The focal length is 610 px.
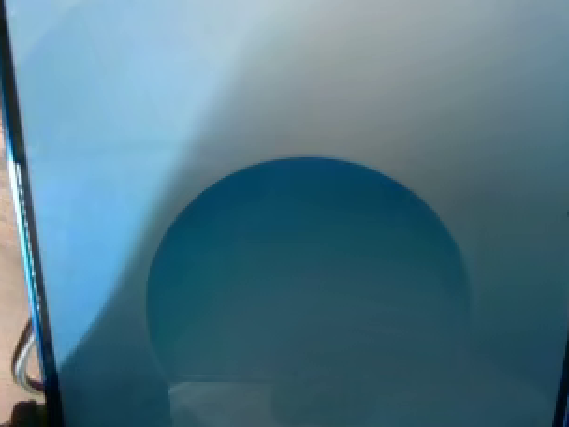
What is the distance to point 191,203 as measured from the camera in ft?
0.25

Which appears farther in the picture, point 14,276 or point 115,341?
point 14,276

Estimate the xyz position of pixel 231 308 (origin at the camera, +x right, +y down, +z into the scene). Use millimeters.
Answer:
(-7, 12, 80)

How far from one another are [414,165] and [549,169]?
16mm

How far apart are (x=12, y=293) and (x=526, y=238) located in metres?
0.21

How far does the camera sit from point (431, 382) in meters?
0.08

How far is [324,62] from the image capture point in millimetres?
69

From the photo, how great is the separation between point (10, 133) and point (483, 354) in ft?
0.22

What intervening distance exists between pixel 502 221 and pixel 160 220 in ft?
0.14

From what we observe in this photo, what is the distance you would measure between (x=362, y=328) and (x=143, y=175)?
3.4cm

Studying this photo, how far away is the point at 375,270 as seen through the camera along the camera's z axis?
7.7 centimetres

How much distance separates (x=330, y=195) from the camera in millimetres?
74

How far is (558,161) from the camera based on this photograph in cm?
7.1

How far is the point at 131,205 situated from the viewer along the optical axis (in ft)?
0.25

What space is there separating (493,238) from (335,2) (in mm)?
34

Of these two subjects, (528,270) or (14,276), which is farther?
(14,276)

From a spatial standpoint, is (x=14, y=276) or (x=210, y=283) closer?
(x=210, y=283)

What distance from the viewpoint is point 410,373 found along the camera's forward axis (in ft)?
0.27

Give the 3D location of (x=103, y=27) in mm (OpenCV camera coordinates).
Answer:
(-20, -21, 70)

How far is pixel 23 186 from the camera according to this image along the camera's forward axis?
0.08 m

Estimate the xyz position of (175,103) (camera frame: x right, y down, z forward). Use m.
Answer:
(-0.013, -0.013, 0.072)
